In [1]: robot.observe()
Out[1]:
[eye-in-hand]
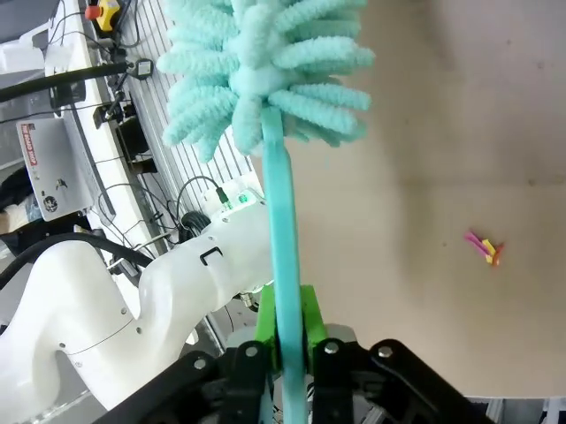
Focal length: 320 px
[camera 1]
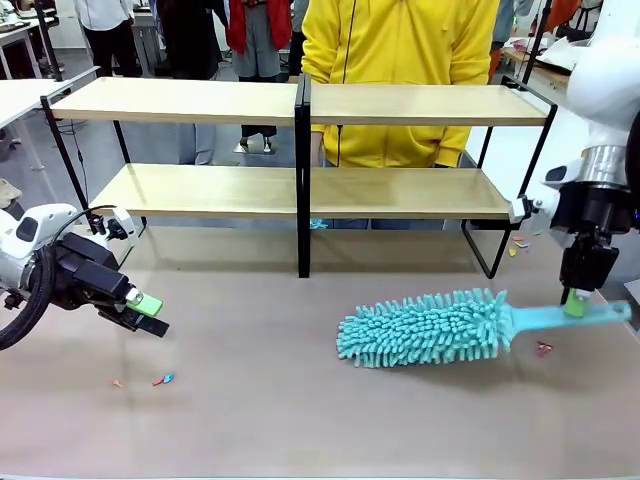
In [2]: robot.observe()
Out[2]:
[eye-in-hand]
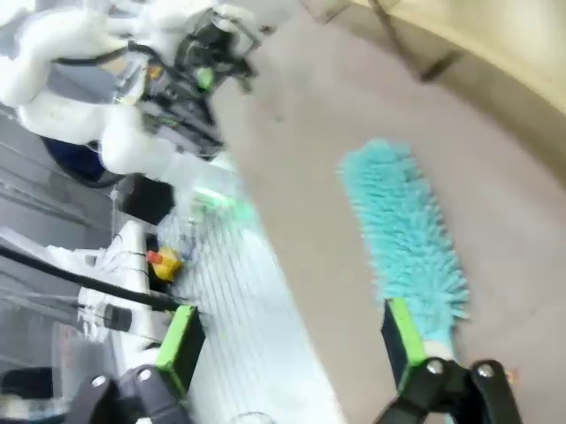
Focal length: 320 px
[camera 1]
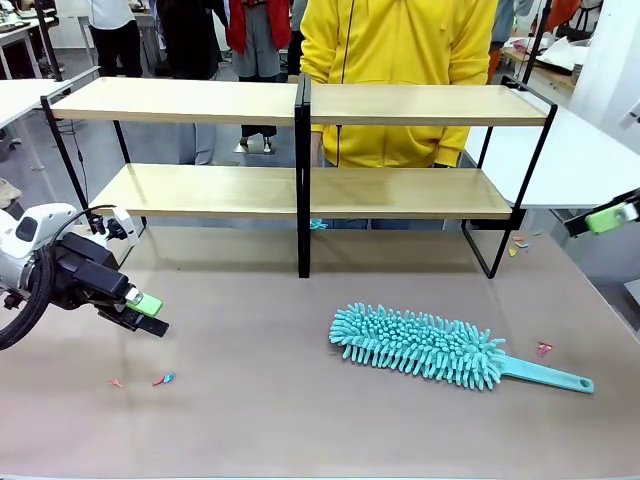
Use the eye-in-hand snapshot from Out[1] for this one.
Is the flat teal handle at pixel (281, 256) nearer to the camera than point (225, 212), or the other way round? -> The flat teal handle at pixel (281, 256).
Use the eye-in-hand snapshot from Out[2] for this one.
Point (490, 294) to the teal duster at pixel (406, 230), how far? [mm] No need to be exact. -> 145 millimetres.
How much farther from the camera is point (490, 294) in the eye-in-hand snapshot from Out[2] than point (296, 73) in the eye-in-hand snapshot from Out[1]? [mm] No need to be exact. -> 210 millimetres.
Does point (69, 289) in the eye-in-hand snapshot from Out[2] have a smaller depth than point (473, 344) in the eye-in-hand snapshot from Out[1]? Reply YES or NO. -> NO.
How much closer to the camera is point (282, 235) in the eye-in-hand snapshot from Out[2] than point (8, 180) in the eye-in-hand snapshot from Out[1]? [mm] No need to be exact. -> 669 millimetres.
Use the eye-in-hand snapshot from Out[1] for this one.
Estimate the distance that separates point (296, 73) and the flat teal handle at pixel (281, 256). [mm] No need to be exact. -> 67 millimetres.
